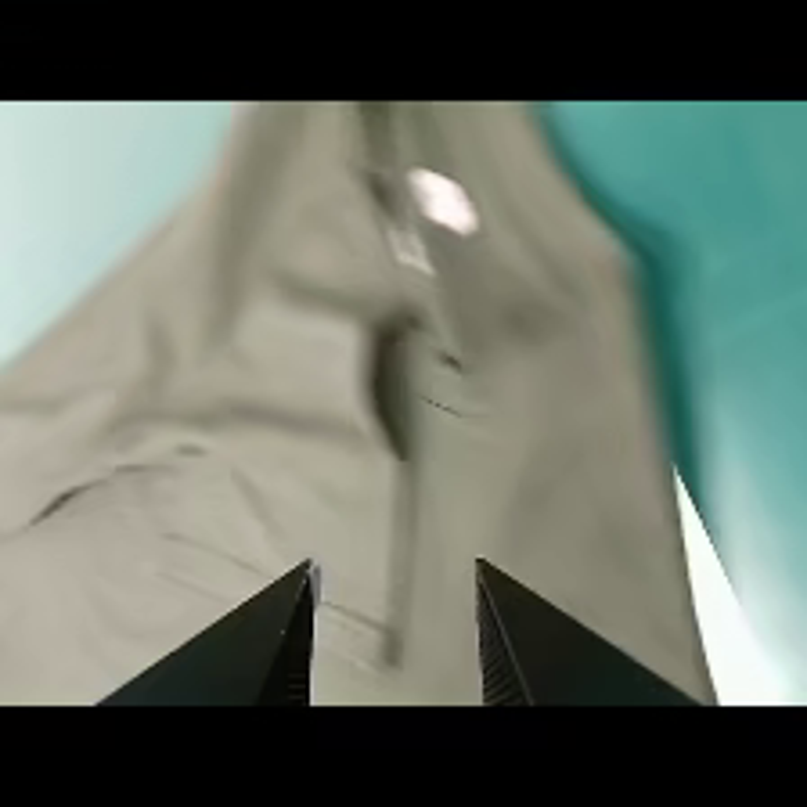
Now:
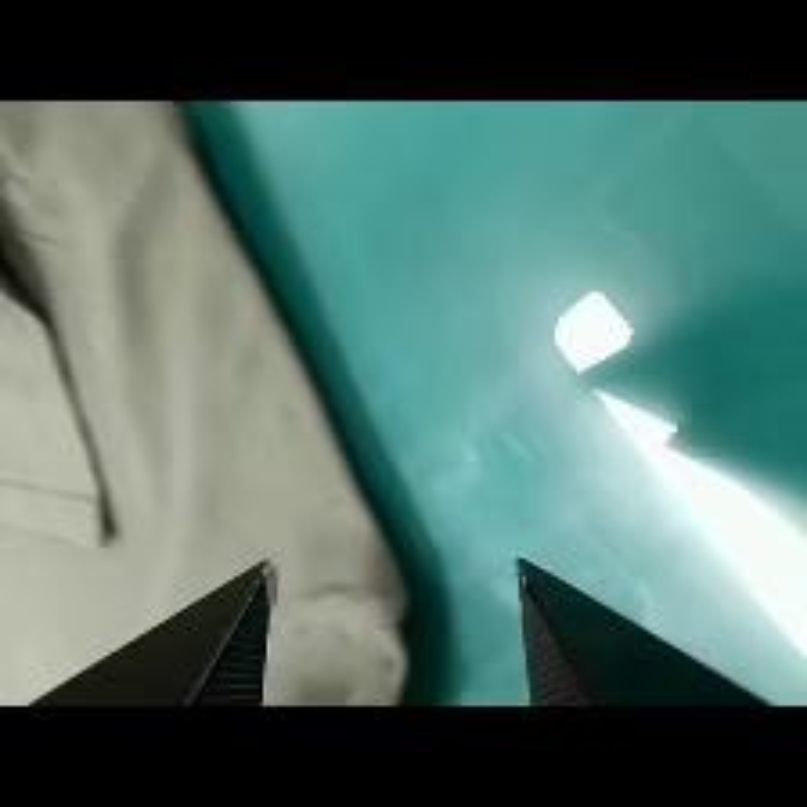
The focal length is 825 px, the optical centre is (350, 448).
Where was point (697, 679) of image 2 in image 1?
on the gripper
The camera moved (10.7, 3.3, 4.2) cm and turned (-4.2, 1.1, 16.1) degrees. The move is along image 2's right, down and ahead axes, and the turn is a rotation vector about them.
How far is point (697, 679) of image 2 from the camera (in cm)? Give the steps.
Match in image 1: it moves with the camera, so can't triangulate
Estimated depth: about 13.2 cm
